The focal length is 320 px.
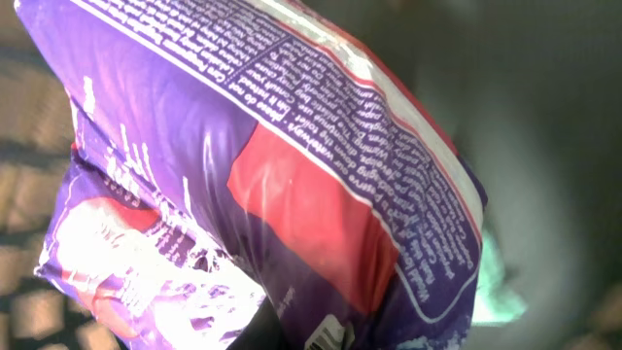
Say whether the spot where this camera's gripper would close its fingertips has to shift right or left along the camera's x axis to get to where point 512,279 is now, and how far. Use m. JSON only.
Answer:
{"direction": "right", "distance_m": 0.117}

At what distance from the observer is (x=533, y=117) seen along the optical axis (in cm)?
17.8

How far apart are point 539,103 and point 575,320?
4.74 inches

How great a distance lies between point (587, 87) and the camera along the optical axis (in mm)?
170

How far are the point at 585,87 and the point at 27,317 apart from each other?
0.306m

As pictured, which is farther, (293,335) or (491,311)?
(491,311)

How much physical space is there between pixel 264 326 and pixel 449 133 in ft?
0.550

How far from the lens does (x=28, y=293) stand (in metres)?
0.145

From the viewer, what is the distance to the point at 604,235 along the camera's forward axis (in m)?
0.168

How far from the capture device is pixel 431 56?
0.191 meters

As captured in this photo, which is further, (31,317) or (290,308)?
(31,317)

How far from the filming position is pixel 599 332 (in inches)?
6.13

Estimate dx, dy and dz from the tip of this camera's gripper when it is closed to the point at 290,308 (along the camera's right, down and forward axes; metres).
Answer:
(-0.004, -0.006, -0.028)

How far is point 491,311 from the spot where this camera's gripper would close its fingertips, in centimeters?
14.6

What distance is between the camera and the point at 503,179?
0.183 meters

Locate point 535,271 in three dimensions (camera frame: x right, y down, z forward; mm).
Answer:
(127, 55, 178)

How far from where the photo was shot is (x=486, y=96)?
0.184 metres

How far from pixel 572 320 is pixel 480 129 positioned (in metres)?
0.115

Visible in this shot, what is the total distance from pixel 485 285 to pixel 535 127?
0.313 feet

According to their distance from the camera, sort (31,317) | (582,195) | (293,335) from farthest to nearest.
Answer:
(582,195) → (31,317) → (293,335)

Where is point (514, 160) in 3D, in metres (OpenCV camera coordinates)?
(0.117, -0.009, 0.182)

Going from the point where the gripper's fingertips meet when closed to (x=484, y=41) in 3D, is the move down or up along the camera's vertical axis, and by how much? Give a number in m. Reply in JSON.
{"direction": "up", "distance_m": 0.112}

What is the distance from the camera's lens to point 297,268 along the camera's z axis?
69 mm

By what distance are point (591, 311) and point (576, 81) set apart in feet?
0.406

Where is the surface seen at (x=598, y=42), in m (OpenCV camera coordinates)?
(0.153, -0.072, 0.168)

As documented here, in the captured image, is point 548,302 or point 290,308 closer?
point 290,308

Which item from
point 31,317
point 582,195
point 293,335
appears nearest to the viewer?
point 293,335
